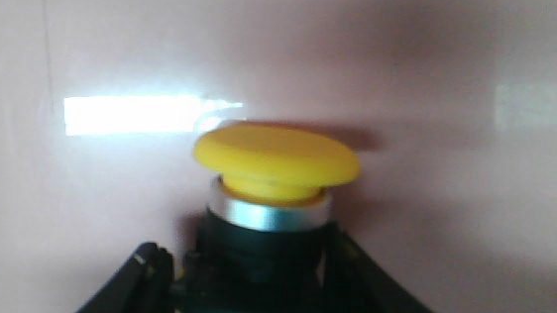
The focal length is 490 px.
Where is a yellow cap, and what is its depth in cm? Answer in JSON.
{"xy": [270, 164], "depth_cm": 10.2}
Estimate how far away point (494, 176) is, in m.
0.13
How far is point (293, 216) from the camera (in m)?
0.10
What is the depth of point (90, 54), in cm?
13.7
